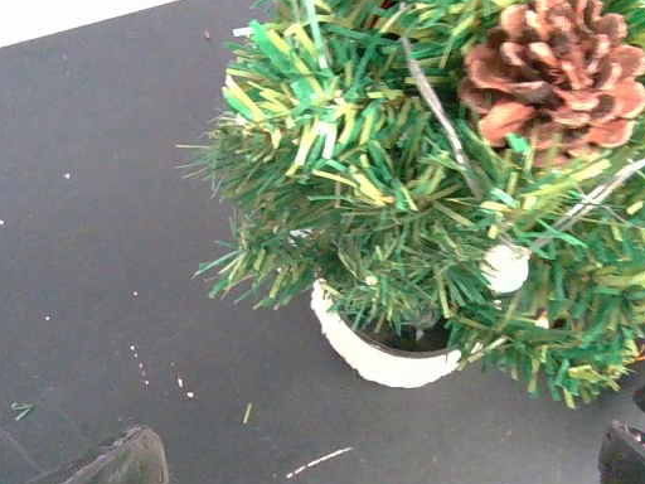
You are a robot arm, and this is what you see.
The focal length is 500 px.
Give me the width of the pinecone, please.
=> 4.3 centimeters, roughly.
